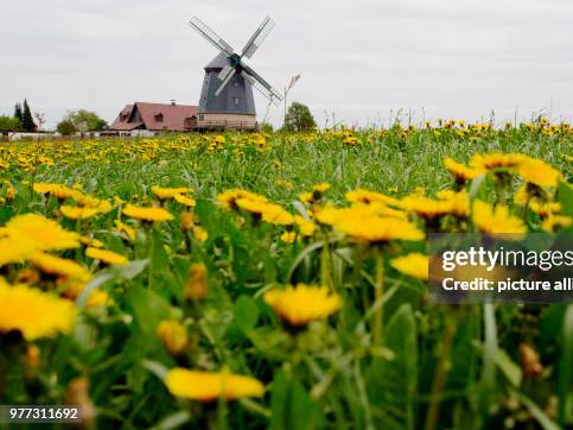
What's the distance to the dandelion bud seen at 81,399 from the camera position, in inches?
approximately 12.8 inches
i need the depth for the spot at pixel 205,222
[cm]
approximately 37.1 centimeters
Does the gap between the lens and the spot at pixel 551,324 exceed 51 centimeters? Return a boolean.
false
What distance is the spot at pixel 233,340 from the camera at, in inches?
approximately 13.7 inches
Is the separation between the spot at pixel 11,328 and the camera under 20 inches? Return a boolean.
true
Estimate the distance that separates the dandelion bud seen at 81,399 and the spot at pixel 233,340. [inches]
approximately 2.7 inches
